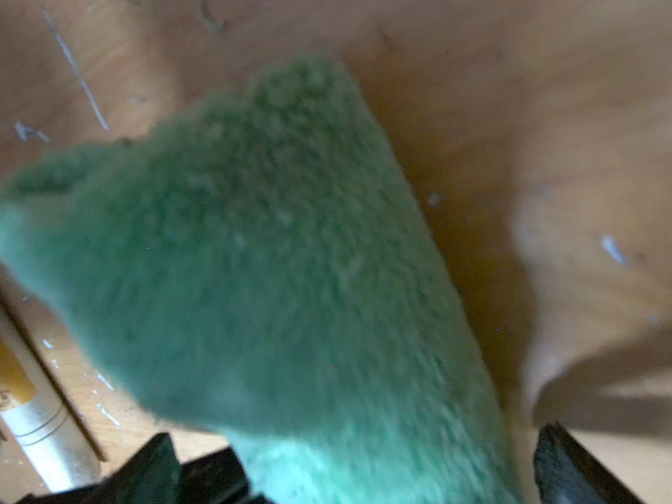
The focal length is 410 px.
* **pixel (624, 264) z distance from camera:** 3.0 inches
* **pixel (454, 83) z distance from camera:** 2.9 inches
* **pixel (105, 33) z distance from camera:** 4.1 inches
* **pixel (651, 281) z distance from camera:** 3.0 inches
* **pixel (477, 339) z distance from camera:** 3.9 inches
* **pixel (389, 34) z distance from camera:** 2.9 inches
